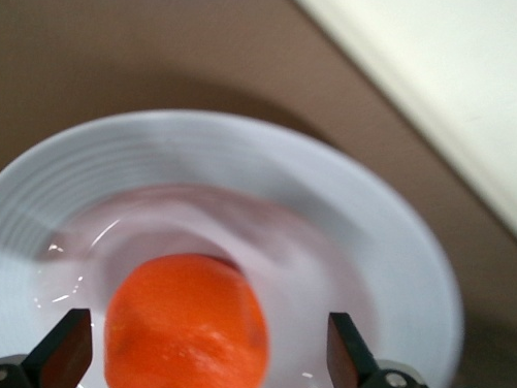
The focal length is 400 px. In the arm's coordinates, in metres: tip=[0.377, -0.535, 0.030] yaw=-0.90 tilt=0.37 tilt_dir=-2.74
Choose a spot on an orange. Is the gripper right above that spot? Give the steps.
Orange: at (186, 337)
Where the gripper would land: (210, 334)
Gap right in the picture ≈ -0.006 m
Gap up in the picture ≈ 0.013 m
Picture right, in the arm's axes = (cos(yaw), sin(yaw)) = (cos(-0.90), sin(-0.90)) = (0.622, -0.783)
Picture up, in the arm's axes = (-sin(yaw), cos(yaw)) = (0.783, 0.622)
Move = gap right × picture right + gap up × picture up = -0.006 × (0.622, -0.783) + 0.013 × (0.783, 0.622) = (0.006, 0.013) m
New position = tip + move = (0.377, -0.535) + (0.006, 0.013) = (0.383, -0.522) m
Length of the move = √(0.006² + 0.013²) = 0.014 m
Lined up (within 0.02 m)? 0.014 < 0.02, so yes
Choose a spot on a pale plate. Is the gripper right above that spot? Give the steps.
Pale plate: at (213, 153)
Where the gripper would land: (210, 334)
Gap right in the picture ≈ 0.002 m
Gap up in the picture ≈ 0.075 m
Picture right, in the arm's axes = (cos(yaw), sin(yaw)) = (cos(-0.90), sin(-0.90)) = (0.622, -0.783)
Picture up, in the arm's axes = (-sin(yaw), cos(yaw)) = (0.783, 0.622)
Move = gap right × picture right + gap up × picture up = 0.002 × (0.622, -0.783) + 0.075 × (0.783, 0.622) = (0.060, 0.045) m
New position = tip + move = (0.377, -0.535) + (0.060, 0.045) = (0.437, -0.490) m
Length of the move = √(0.060² + 0.045²) = 0.075 m
Lined up (within 0.02 m)? 0.075 ≥ 0.02, so no
